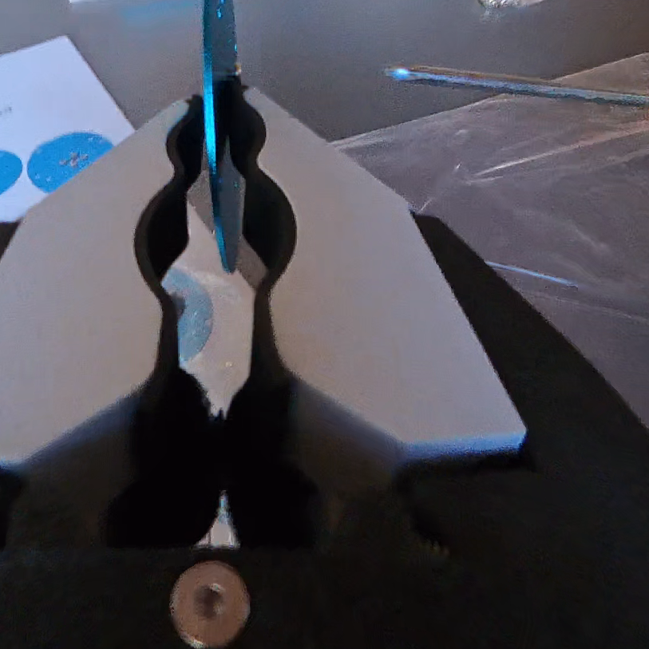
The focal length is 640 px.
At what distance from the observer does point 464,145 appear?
0.269m

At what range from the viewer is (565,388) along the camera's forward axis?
0.263 ft

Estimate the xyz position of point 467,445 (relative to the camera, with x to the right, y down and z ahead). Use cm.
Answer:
(1.3, 1.1, 7.4)

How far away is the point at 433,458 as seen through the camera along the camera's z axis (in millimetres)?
72

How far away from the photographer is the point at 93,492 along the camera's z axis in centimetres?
7.3

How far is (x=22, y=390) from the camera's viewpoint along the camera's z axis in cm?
7.0

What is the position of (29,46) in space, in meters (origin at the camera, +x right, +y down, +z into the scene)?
(-0.143, -0.133, 0.270)

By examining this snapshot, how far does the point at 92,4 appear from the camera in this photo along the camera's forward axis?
0.960ft

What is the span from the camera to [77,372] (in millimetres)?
73

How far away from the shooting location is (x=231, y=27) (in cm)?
14.1

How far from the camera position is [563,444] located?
7.5 cm
